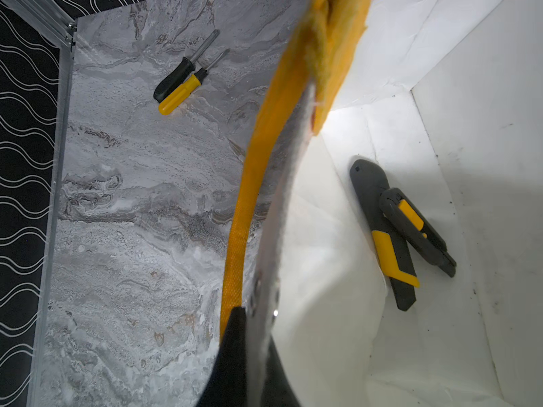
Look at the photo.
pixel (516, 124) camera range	20.8 cm
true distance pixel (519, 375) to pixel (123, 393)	41.7 cm
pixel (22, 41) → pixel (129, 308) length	47.9 cm
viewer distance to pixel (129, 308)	29.7 cm
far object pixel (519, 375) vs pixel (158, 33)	Pixel (158, 33)
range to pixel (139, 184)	32.5 cm
